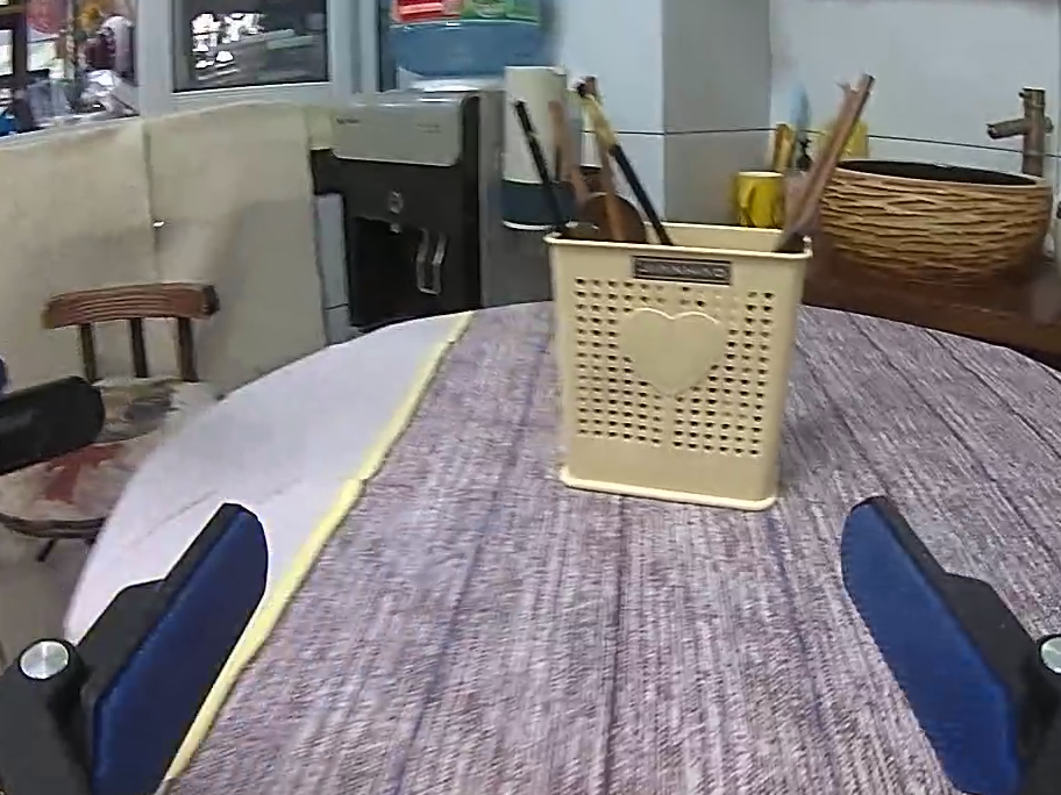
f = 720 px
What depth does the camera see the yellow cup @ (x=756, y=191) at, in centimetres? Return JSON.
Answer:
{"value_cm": 122.9}
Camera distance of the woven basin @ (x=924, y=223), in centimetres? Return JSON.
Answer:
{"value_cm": 82.4}
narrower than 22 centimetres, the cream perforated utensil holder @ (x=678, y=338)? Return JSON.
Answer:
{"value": true}
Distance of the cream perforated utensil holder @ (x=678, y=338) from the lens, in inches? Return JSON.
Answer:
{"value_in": 14.9}
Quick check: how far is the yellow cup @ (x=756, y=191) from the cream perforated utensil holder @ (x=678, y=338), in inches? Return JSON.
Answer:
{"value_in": 36.5}
